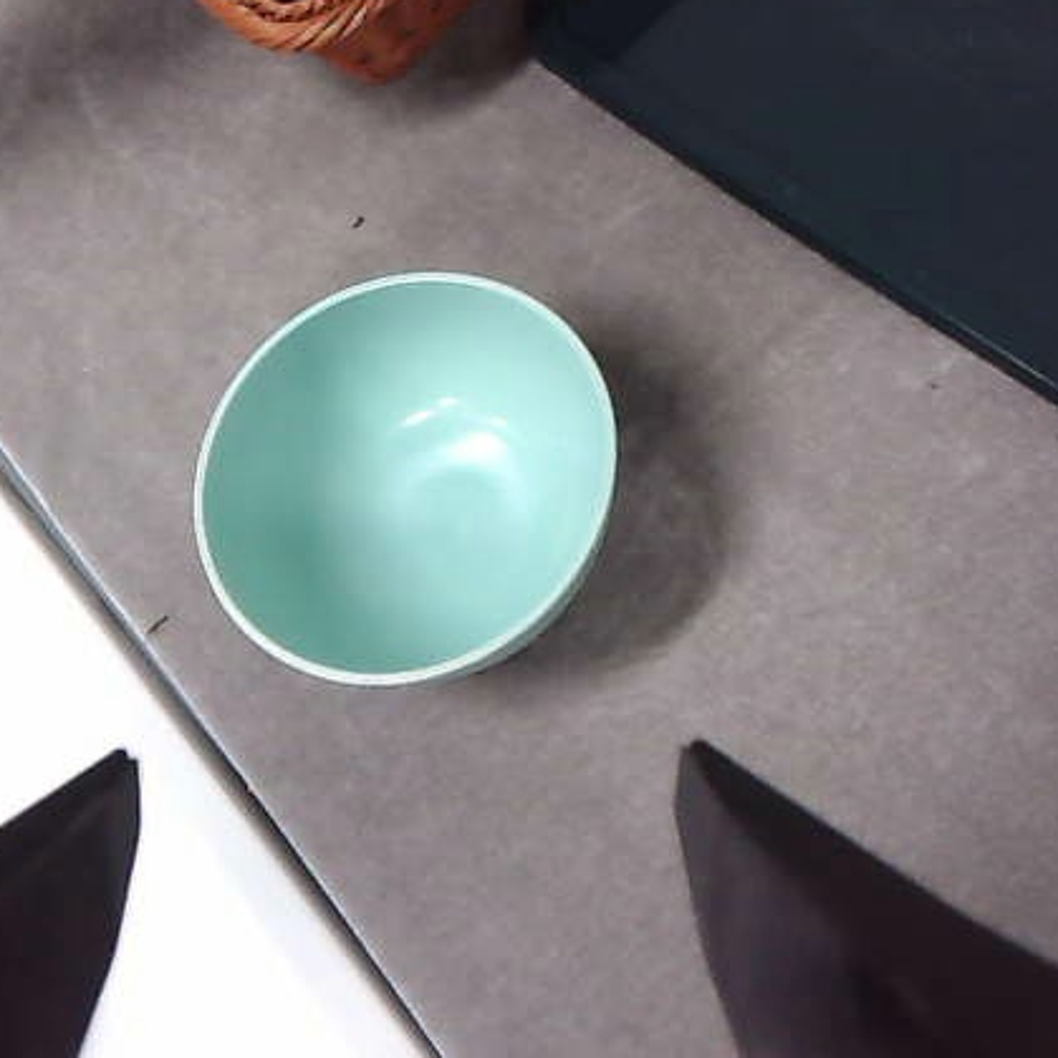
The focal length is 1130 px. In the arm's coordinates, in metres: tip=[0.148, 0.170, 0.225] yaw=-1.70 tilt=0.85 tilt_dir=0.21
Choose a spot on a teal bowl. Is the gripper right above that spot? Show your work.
Teal bowl: pixel (407, 475)
Going straight down, the gripper lands at: (671, 923)
Error right in the image ≈ -0.069 m
Error up in the image ≈ 0.133 m
Image right, in the arm's axes = (cos(yaw), sin(yaw)) = (cos(-1.70), sin(-1.70)) = (-0.129, -0.992)
Image up, in the arm's axes = (-sin(yaw), cos(yaw)) = (0.992, -0.129)
Move = error right · image right + error up · image up = -0.069 · (-0.129, -0.992) + 0.133 · (0.992, -0.129) = (0.141, 0.051) m
New position = tip + move = (0.148, 0.170) + (0.141, 0.051) = (0.289, 0.221) m
Distance to move = √(0.141² + 0.051²) = 0.150 m
Lined up (within 0.02 m)? 0.150 ≥ 0.02, so no
